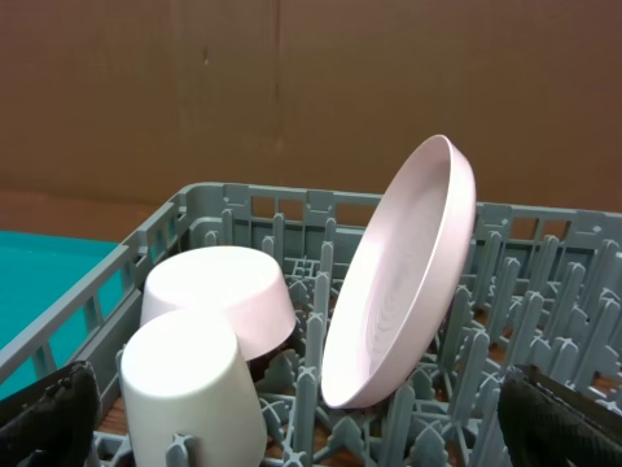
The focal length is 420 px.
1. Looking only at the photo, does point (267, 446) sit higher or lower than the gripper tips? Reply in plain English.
In the photo, point (267, 446) appears lower than the gripper tips.
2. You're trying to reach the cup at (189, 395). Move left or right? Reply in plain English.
My answer: left.
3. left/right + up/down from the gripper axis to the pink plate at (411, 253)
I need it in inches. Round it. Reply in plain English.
The gripper should go 3 in right and 3 in down.
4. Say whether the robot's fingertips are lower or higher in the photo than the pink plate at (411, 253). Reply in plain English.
The robot's fingertips are lower in the photo.
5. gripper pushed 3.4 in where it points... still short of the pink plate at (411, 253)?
Yes.
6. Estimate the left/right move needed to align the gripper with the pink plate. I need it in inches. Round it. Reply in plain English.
Estimate: 3 in right.
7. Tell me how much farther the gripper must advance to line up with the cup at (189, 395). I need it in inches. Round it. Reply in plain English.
I'd say 3 in.
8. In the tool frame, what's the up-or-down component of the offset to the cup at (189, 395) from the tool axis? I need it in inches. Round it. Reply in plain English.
Around 3 in down, I think.
